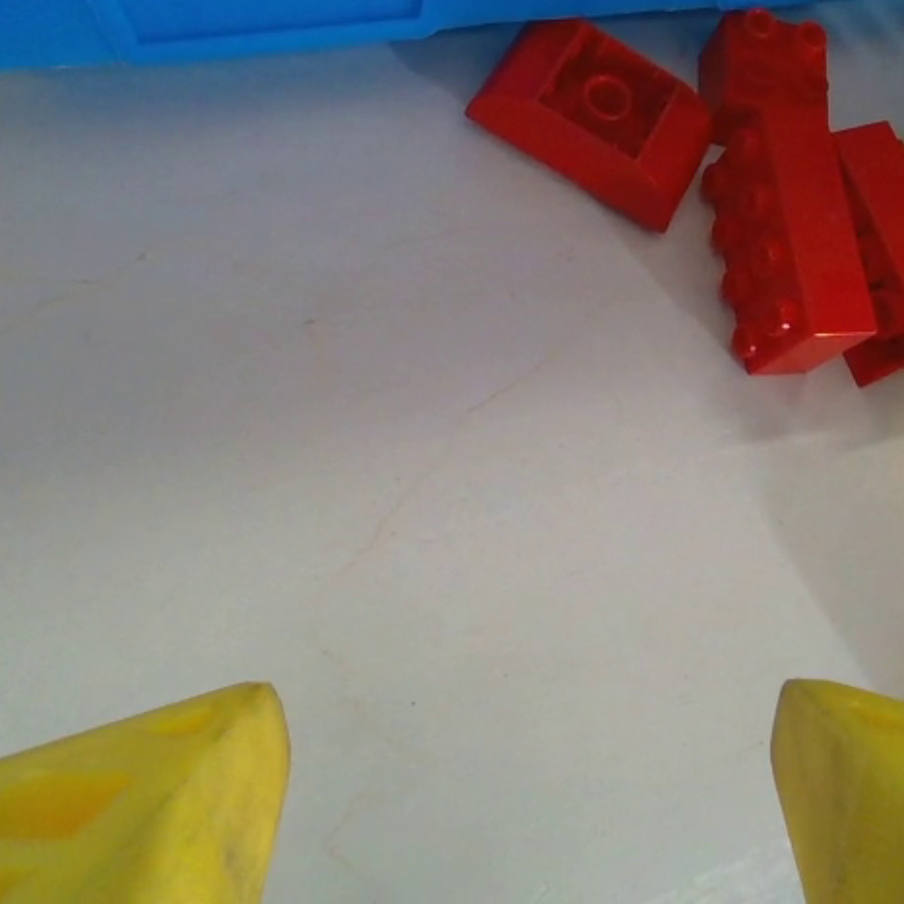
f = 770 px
Right or left: which direction should I push the red lego @ (x=759, y=61) to close its gap with the photo's centre line? left
Tap the red lego @ (x=759, y=61) on its left side, camera view. Does the red lego @ (x=759, y=61) end up closer or farther, relative to the red studded plastic brick @ (x=582, y=103)? farther
